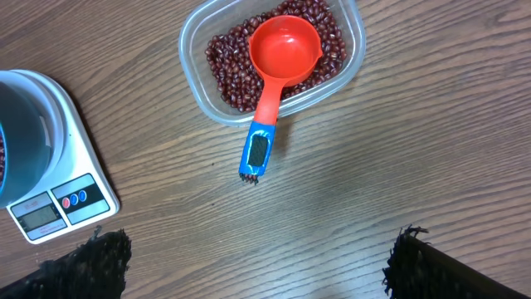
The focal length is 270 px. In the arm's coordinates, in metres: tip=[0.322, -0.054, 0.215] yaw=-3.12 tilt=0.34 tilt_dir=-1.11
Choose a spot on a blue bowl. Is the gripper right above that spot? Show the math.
Blue bowl: pixel (26, 149)
Going straight down, the gripper lands at: (292, 156)
Offset right in the picture ≈ -0.273 m
Offset up in the picture ≈ 0.009 m
Picture right, in the arm's axes = (cos(yaw), sin(yaw)) = (cos(-3.12), sin(-3.12)) = (-1.000, -0.022)
Picture up, in the arm's axes = (-sin(yaw), cos(yaw)) = (0.022, -1.000)
Move = offset right × picture right + offset up × picture up = -0.273 × (-1.000, -0.022) + 0.009 × (0.022, -1.000) = (0.273, -0.003) m
Goal = tip + move = (0.322, -0.054) + (0.273, -0.003) = (0.595, -0.057) m
Length of the move = √(0.273² + (-0.003)²) = 0.273 m
Lined up (within 0.02 m)? 0.273 ≥ 0.02, so no
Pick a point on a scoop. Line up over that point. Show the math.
Scoop: pixel (284, 41)
Going straight down, the gripper lands at: (292, 156)
Offset right in the picture ≈ -0.008 m
Offset up in the picture ≈ 0.120 m
Picture right, in the arm's axes = (cos(yaw), sin(yaw)) = (cos(-3.12), sin(-3.12)) = (-1.000, -0.022)
Picture up, in the arm's axes = (-sin(yaw), cos(yaw)) = (0.022, -1.000)
Move = offset right × picture right + offset up × picture up = -0.008 × (-1.000, -0.022) + 0.120 × (0.022, -1.000) = (0.011, -0.120) m
Goal = tip + move = (0.322, -0.054) + (0.011, -0.120) = (0.333, -0.174) m
Length of the move = √(0.011² + (-0.120)²) = 0.121 m
Already lined up (within 0.02 m)? 0.121 ≥ 0.02, so no
